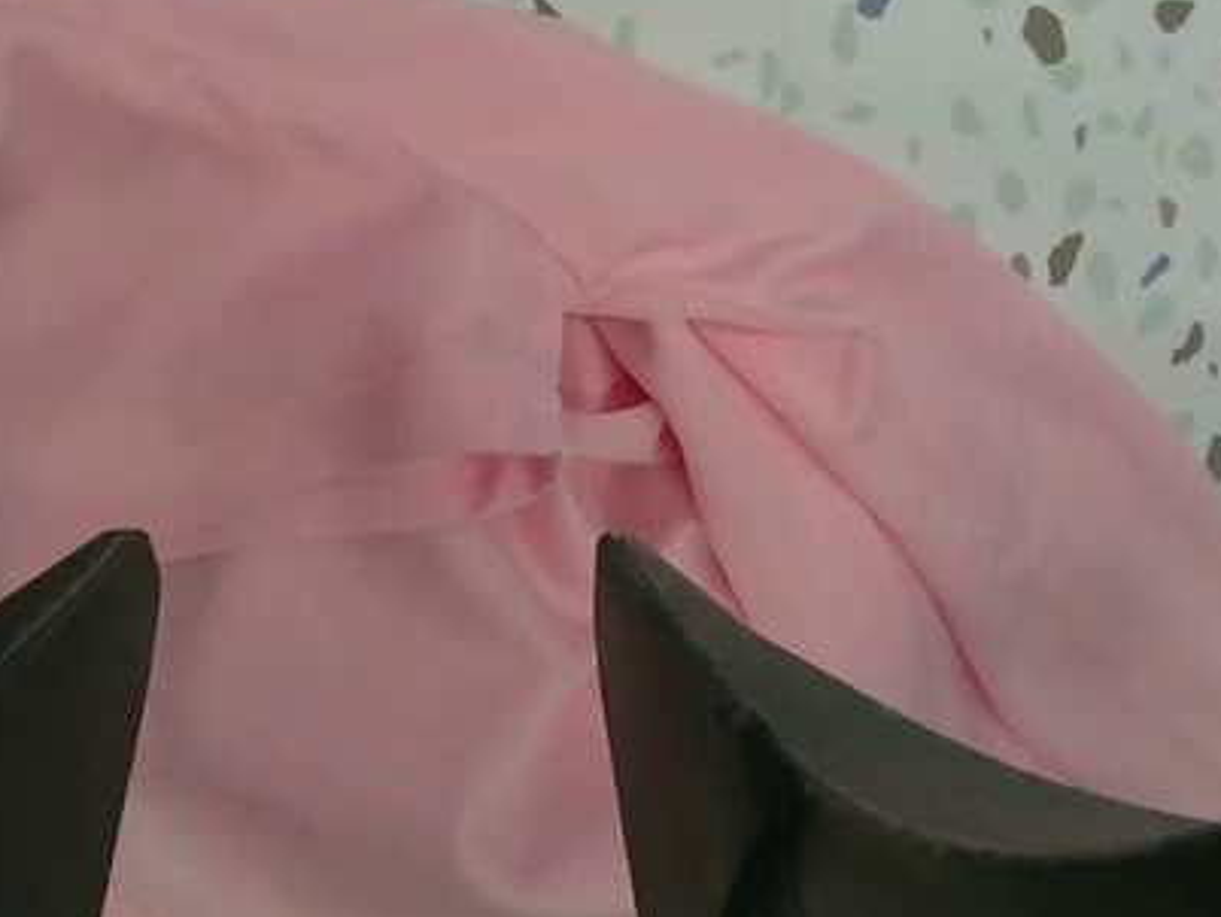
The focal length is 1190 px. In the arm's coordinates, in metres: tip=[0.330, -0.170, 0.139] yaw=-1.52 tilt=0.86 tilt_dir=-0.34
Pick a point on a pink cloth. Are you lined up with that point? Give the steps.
Pink cloth: at (365, 289)
Going straight down, the gripper lands at: (174, 441)
Error right in the image ≈ 0.034 m
Error up in the image ≈ 0.032 m
Image right, in the arm's axes = (cos(yaw), sin(yaw)) = (cos(-1.52), sin(-1.52)) = (0.051, -0.999)
Image up, in the arm's axes = (-sin(yaw), cos(yaw)) = (0.999, 0.051)
Move = error right × image right + error up × image up = 0.034 × (0.051, -0.999) + 0.032 × (0.999, 0.051) = (0.034, -0.032) m
Goal = tip + move = (0.330, -0.170) + (0.034, -0.032) = (0.364, -0.202) m
Distance to move = √(0.034² + (-0.032)²) = 0.047 m
Lined up (within 0.02 m)? 0.047 ≥ 0.02, so no
